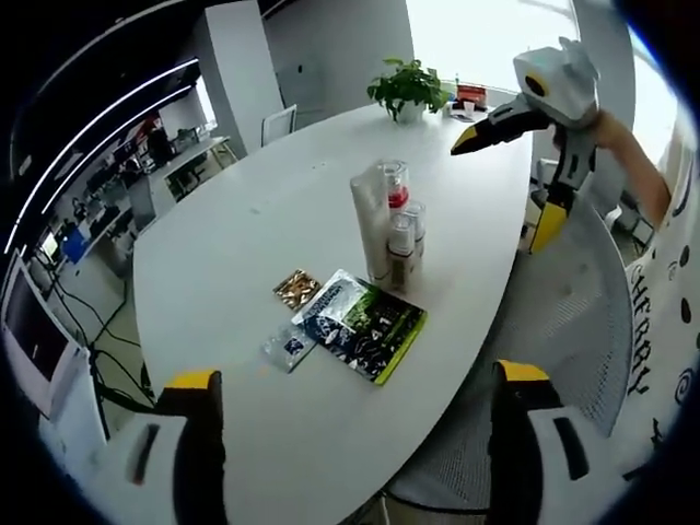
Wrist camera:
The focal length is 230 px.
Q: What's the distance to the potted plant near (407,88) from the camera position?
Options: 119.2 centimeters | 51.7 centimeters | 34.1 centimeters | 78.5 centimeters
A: 78.5 centimeters
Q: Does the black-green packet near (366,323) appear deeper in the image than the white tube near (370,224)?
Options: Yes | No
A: Yes
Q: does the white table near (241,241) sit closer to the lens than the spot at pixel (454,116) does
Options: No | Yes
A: Yes
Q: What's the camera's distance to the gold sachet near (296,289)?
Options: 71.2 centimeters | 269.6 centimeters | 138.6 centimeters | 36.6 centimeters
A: 36.6 centimeters
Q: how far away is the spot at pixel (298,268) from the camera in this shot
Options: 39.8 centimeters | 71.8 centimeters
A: 39.8 centimeters
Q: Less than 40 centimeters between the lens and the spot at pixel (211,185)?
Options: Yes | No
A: No
